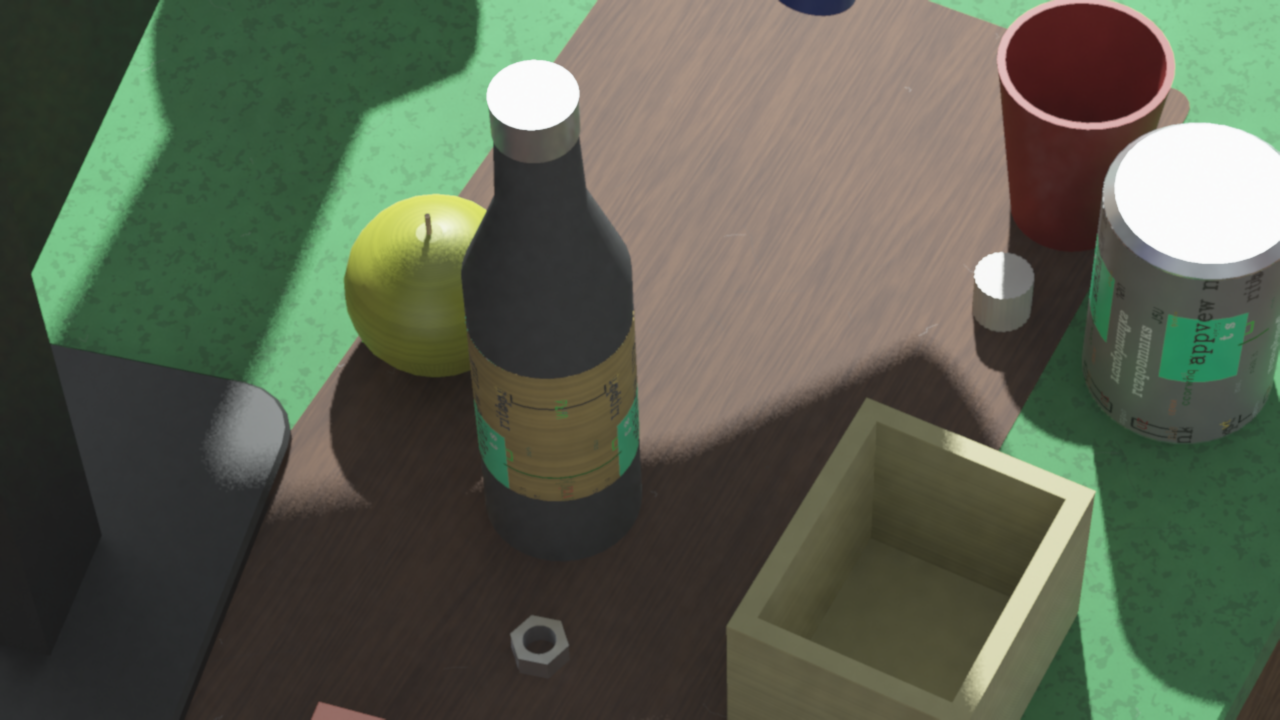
> Let me know the depth of the nut near [536, 633].
1.27 m
> depth of the bottle near [551, 332]
1.18 m
> Check whether the distance from the camera to the cap near [1002, 292] exceeds 3 m. Answer yes or no.
no
> distance from the cap near [1002, 292] to pixel [1152, 10]?
0.18 m
> Identify whichever of the can near [1186, 284] and pixel [1152, 10] lies farther from the camera.
pixel [1152, 10]
> Hey, which is nearer the camera, pixel [373, 4] or pixel [729, 642]?
pixel [729, 642]
> Given 2 m, is pixel [592, 382] nearer the camera than that? Answer yes or no.
yes
